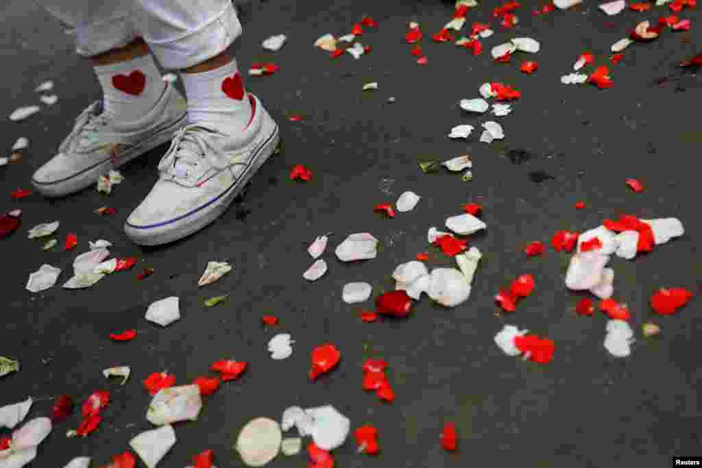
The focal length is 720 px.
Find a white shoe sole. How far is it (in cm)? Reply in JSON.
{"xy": [211, 205], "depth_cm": 98.1}
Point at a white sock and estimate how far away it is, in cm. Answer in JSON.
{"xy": [217, 98], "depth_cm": 99.8}
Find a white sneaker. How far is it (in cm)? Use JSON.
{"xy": [107, 144], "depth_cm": 112.5}
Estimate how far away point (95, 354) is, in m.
0.865
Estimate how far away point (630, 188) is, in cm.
86.6
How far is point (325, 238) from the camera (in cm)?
91.7
